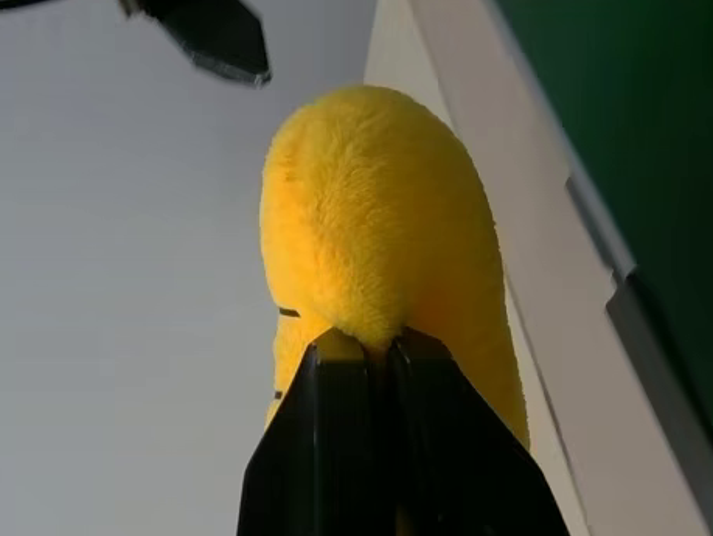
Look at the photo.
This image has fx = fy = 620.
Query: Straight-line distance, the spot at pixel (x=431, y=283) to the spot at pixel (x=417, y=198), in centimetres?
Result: 1.3 cm
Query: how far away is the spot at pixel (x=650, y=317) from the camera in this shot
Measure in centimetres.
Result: 14.7 cm
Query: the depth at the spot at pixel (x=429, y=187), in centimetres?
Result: 9.6 cm
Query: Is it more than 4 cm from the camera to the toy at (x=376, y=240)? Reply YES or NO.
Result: YES
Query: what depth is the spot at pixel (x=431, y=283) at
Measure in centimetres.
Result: 9.5 cm
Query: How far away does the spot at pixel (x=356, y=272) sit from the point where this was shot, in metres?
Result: 0.090 m
